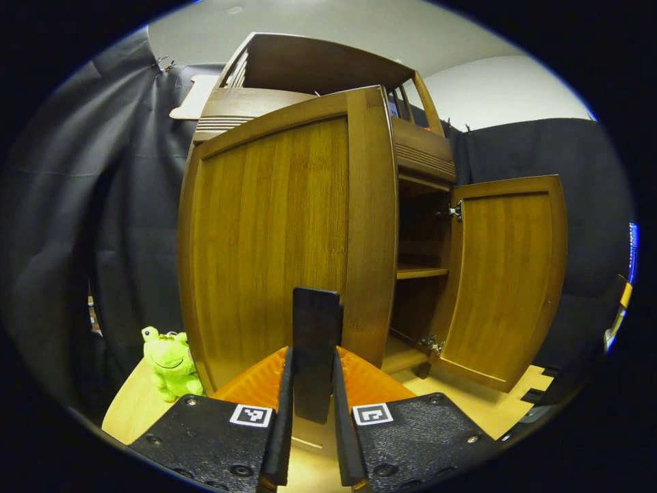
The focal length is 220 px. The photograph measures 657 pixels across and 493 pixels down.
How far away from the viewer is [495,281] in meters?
0.336

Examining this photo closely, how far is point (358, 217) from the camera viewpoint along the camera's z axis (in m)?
0.141

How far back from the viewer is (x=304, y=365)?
0.114 m

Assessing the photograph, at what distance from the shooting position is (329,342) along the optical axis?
0.377 ft

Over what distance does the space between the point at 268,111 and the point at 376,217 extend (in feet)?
0.964

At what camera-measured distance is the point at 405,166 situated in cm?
37.4

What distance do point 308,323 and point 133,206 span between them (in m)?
0.737

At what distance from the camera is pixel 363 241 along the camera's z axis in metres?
0.140

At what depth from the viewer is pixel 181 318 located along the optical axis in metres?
0.579

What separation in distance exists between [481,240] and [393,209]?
14.62 inches

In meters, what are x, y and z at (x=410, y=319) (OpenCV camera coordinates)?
(0.246, 0.240, 0.581)

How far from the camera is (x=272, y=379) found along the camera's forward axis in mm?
88

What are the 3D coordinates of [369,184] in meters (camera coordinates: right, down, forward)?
(0.027, -0.046, 0.137)

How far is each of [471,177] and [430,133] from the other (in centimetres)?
93.8

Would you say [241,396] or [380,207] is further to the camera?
[380,207]

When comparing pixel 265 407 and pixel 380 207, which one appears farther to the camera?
pixel 380 207

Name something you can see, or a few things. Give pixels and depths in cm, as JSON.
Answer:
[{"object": "green frog plush", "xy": [169, 363], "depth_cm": 29.6}]

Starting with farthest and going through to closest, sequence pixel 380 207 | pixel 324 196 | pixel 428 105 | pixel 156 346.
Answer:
pixel 428 105, pixel 156 346, pixel 324 196, pixel 380 207
